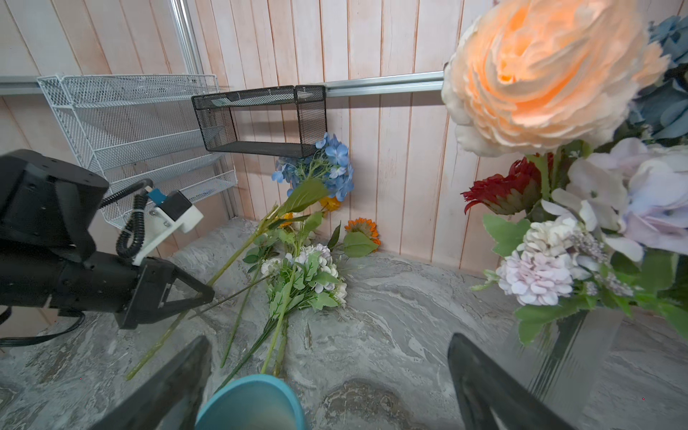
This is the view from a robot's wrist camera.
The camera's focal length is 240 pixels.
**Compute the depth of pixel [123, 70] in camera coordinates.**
Approx. 23.7 inches.

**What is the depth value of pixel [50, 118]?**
Approx. 19.9 inches.

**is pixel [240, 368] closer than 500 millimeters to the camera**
Yes.

